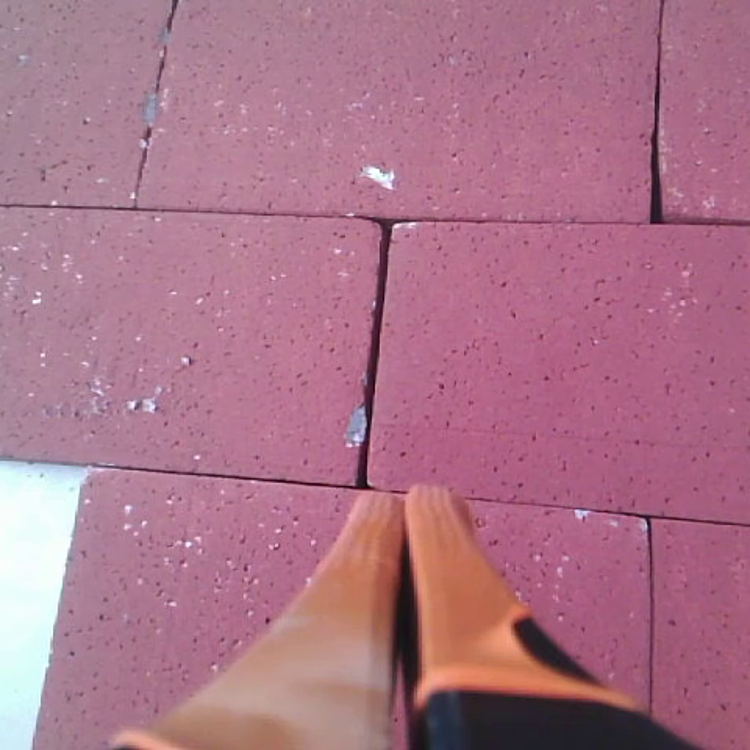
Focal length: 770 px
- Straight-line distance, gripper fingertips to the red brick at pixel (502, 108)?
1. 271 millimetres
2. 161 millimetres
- 1. 271 millimetres
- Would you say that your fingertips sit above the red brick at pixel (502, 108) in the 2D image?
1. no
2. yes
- 1. no
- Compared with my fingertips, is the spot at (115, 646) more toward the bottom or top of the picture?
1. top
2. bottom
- 2. bottom
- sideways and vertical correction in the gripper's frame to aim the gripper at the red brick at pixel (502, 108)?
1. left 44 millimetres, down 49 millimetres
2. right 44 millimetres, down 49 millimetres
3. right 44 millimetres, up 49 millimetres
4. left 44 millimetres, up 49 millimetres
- 3. right 44 millimetres, up 49 millimetres
